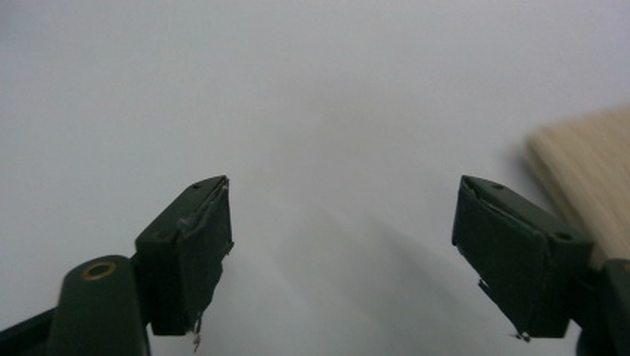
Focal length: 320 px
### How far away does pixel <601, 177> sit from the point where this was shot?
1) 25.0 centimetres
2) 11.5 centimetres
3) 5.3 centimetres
2) 11.5 centimetres

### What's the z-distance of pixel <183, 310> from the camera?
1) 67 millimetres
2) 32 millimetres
1) 67 millimetres

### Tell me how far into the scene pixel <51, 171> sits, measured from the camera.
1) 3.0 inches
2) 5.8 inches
2) 5.8 inches

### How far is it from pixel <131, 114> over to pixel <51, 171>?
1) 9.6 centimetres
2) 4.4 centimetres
2) 4.4 centimetres

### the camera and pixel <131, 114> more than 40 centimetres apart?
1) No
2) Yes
1) No

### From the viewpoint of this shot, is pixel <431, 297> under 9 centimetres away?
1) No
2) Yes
1) No

